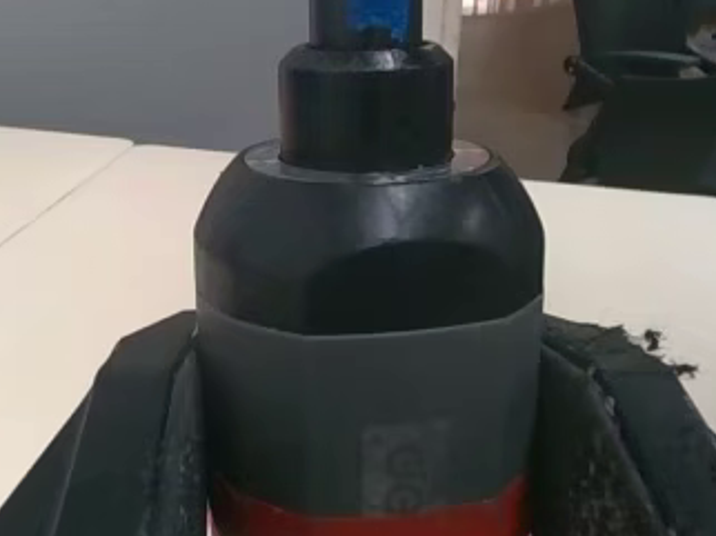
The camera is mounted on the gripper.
### How much distance separates the camera from the spot at column 423, row 430?
About 7.6 centimetres.

### Where along the depth axis is the spot at column 412, row 70, counting from the camera?
About 7.7 centimetres.

### Please tell me the depth of the spot at column 107, row 412 as seen from the camera.
About 7.3 centimetres.

### Along the viewing direction, how far away is the spot at column 412, row 167?
About 8.0 centimetres.

### From the camera, how far is the spot at column 501, row 359?
About 7.7 centimetres.

### How far back from the lens is the spot at column 118, row 143?
About 61.9 centimetres.

